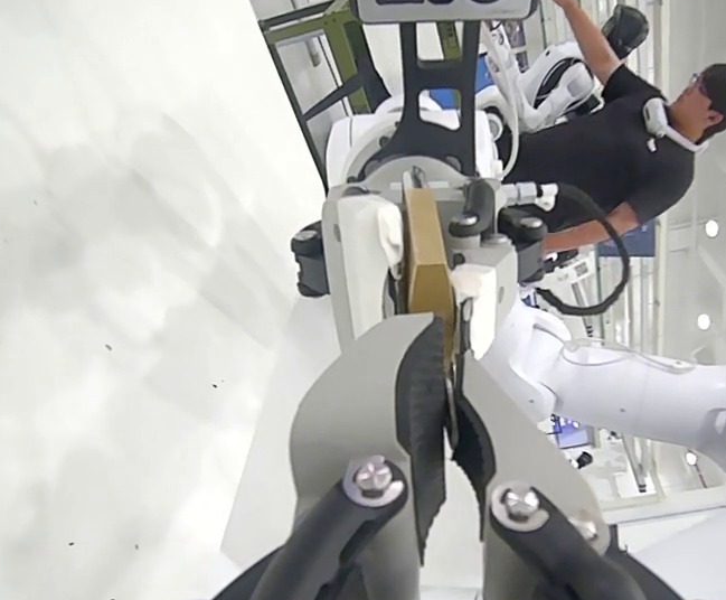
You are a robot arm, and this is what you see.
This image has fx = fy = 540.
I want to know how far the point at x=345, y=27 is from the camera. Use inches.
Its depth is about 67.3 in.
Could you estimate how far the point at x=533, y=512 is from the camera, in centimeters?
The depth is 7.8 cm.
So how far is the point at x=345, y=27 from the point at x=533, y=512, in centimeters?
About 183.6 cm.
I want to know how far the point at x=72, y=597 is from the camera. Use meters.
About 0.242 m.
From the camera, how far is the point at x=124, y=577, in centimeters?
Roughly 27.1 cm from the viewpoint.
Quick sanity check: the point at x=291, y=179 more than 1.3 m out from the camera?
Nope.
